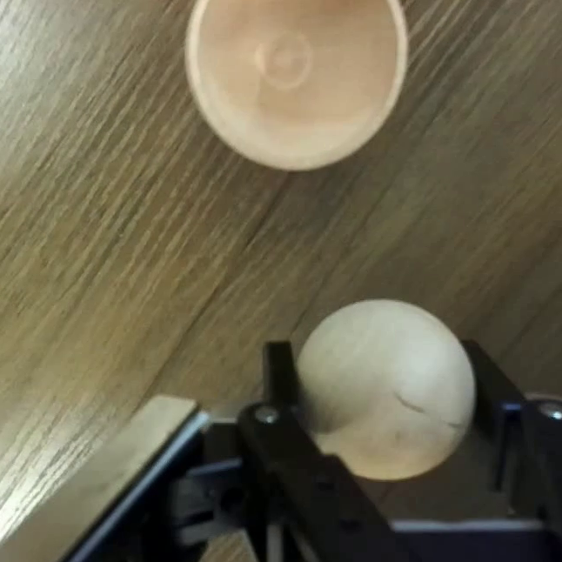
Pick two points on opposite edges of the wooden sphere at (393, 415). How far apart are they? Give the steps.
Physical size ≈ 4.2 cm
Edges: (372, 300), (405, 479)
Apparent size = sqrt((405 - 372)^2 + (479 - 300)^2) = 182 px
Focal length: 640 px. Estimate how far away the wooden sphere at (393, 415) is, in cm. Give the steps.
Depth = focal length * physical size / apparent size = 640 * 4.2 / 182 = 14.8 cm
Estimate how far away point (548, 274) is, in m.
0.220
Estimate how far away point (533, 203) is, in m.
0.210
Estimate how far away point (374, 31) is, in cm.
13.5
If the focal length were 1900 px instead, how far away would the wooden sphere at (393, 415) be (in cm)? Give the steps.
Depth = focal length * physical size / apparent size = 1900 * 4.2 / 182 = 43.8 cm
